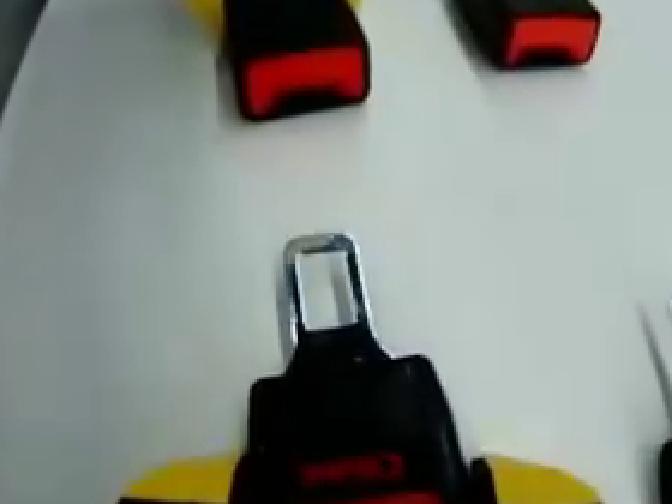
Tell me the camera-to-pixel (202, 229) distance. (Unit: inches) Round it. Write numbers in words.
Six inches.
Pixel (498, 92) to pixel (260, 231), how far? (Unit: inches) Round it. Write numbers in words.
Four inches.
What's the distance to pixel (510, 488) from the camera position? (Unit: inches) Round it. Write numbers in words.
Three inches.
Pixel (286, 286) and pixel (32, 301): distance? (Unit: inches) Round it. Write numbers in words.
Four inches.
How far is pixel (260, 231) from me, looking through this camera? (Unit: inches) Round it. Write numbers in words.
Six inches.
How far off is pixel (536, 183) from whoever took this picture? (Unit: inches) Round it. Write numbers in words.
Seven inches.
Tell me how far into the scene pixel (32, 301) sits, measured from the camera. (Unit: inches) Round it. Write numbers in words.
Six inches.
